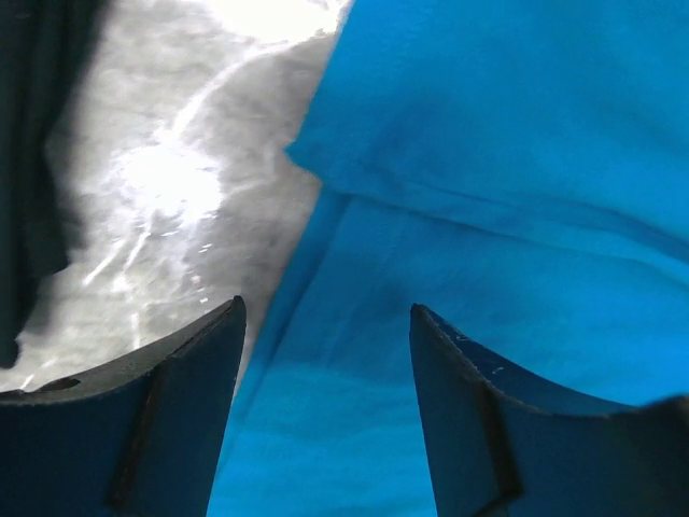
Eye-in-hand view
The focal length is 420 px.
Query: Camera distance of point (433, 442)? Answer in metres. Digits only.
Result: 0.111
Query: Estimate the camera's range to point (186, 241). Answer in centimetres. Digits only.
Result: 14.5
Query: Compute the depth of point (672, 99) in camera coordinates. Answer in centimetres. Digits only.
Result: 12.9
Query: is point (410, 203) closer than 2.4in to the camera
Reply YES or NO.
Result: NO
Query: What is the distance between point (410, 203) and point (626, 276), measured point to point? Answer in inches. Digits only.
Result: 3.4
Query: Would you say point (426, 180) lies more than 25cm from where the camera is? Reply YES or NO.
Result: NO
